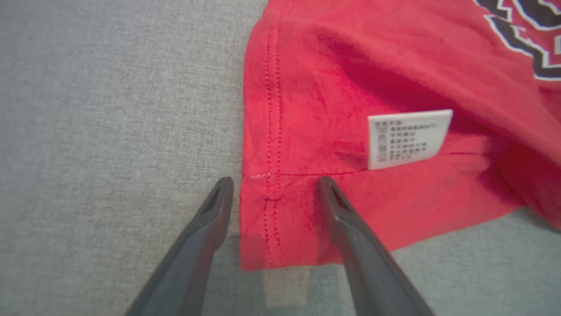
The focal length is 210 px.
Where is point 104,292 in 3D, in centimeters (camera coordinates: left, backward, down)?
(7.1, -8.3, 5.0)

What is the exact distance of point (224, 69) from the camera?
119mm

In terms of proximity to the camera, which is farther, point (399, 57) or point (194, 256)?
point (399, 57)

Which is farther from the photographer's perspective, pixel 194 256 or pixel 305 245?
pixel 305 245

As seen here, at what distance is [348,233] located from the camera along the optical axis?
7.3 centimetres

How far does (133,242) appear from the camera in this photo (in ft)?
0.293

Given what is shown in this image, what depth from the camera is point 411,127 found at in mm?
77

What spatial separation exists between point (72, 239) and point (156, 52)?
99mm

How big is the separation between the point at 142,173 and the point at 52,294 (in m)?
0.058

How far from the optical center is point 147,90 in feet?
0.353

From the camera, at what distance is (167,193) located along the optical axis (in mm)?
96

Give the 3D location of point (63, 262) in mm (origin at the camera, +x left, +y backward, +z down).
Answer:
(88, -83, 39)

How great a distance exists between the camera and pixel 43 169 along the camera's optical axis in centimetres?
9.0

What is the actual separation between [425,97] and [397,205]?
51 millimetres

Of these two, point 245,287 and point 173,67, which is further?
point 173,67

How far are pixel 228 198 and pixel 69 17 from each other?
14.3 centimetres

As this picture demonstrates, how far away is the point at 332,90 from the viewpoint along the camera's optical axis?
105 millimetres

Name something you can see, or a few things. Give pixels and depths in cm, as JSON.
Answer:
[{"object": "small white care label", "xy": [407, 138], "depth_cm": 8.0}]
